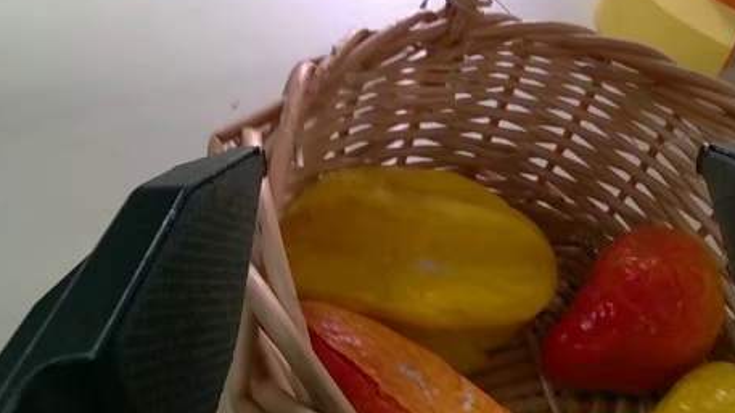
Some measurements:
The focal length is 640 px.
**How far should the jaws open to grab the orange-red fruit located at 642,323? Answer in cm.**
approximately 4.3 cm

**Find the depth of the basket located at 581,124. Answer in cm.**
approximately 24.8 cm

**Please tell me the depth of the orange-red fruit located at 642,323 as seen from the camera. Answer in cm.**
approximately 19.8 cm

